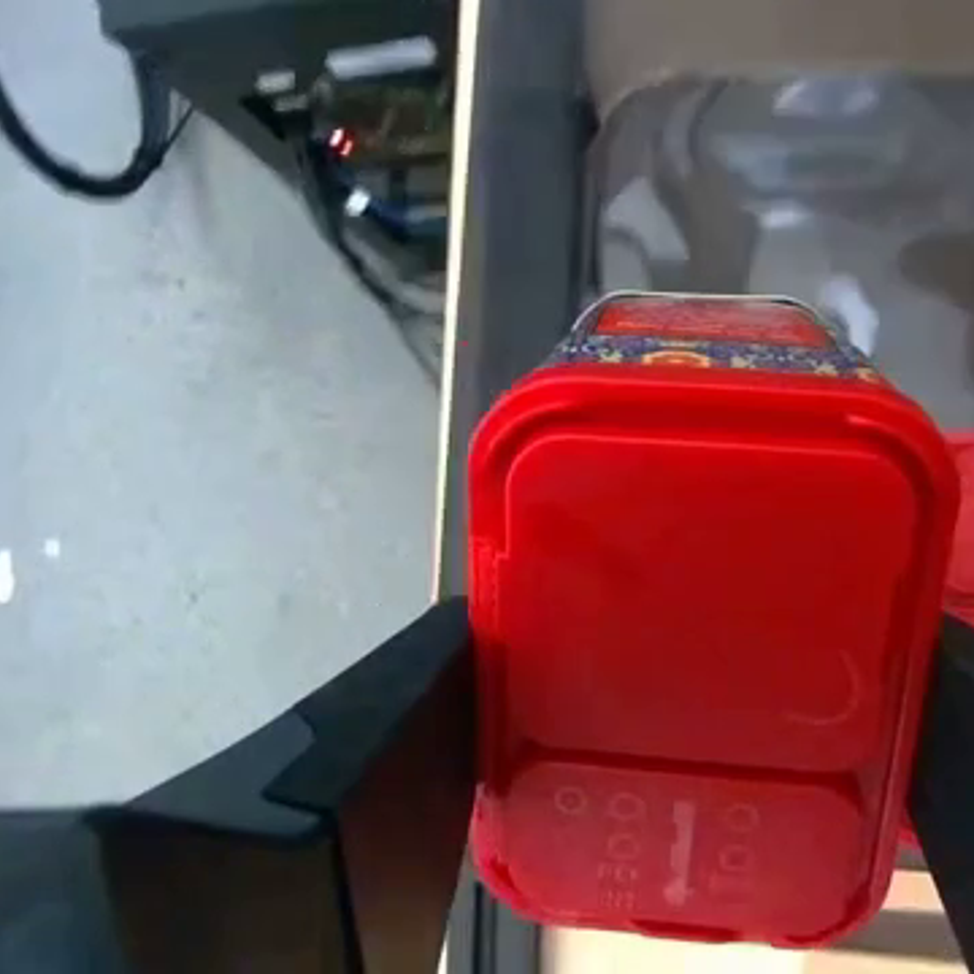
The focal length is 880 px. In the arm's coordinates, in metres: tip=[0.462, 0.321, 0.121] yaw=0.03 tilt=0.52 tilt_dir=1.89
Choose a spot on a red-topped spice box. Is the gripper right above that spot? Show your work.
Red-topped spice box: pixel (699, 664)
Where the gripper would land: (685, 648)
Error right in the picture ≈ 0.003 m
Error up in the picture ≈ -0.001 m
Picture right, in the arm's axes = (cos(yaw), sin(yaw)) = (cos(0.03), sin(0.03)) = (1.000, 0.030)
Picture up, in the arm's axes = (-sin(yaw), cos(yaw)) = (-0.030, 1.000)
Move = error right × picture right + error up × picture up = 0.003 × (1.000, 0.030) + (-0.001) × (-0.030, 1.000) = (0.003, -0.001) m
New position = tip + move = (0.462, 0.321) + (0.003, -0.001) = (0.465, 0.320) m
Distance to move = √(0.003² + (-0.001)²) = 0.003 m
Lined up (within 0.02 m)? 0.003 < 0.02, so yes
